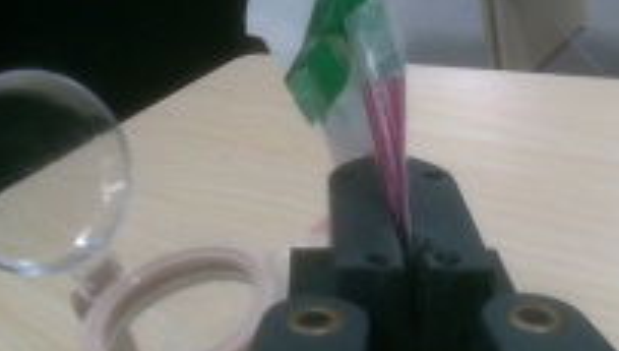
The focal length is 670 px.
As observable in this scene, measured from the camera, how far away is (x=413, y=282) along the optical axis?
0.082 m

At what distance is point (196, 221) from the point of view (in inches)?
19.03

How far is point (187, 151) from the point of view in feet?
1.942

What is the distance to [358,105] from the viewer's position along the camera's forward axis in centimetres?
11.6

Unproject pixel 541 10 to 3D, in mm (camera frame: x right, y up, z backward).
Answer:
(720, 511, -2030)

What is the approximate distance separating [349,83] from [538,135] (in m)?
0.388

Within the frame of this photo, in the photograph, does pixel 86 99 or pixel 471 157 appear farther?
pixel 471 157

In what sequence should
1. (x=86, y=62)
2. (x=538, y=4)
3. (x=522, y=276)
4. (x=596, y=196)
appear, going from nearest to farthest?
1. (x=522, y=276)
2. (x=596, y=196)
3. (x=86, y=62)
4. (x=538, y=4)

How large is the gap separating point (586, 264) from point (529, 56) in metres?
1.819

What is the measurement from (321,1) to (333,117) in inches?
0.84

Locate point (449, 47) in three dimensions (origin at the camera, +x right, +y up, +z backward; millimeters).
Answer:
(502, 457, -2349)

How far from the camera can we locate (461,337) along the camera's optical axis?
0.254 ft

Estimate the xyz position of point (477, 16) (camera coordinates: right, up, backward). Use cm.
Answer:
(61.2, 57.8, -239.4)

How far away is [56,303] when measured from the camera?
437 mm

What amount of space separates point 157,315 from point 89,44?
0.951 m

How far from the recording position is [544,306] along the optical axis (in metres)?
0.071

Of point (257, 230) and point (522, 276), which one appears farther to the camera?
point (257, 230)

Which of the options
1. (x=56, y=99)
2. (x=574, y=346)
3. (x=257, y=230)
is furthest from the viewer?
(x=257, y=230)

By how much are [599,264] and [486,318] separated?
31.1 cm

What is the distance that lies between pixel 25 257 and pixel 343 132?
0.593 ft

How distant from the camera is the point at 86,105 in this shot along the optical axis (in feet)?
0.901

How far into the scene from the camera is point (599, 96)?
0.500 metres
